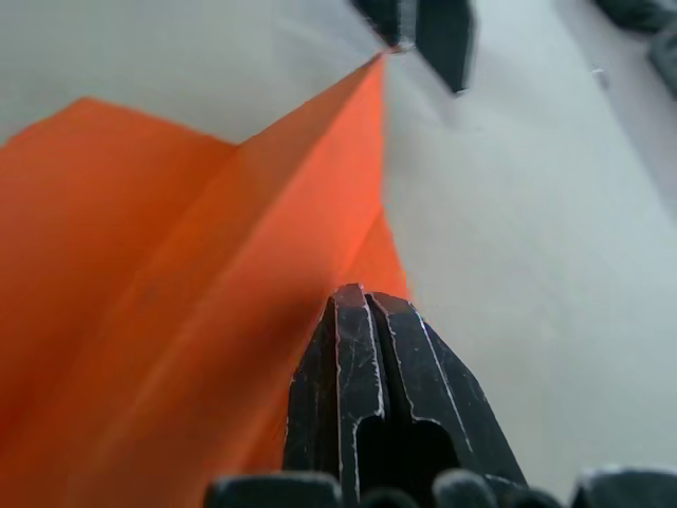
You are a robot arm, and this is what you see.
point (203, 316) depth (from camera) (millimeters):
85
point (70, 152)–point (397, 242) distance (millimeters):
102
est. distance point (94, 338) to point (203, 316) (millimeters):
36
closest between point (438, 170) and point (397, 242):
point (397, 242)
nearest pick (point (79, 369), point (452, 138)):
point (79, 369)
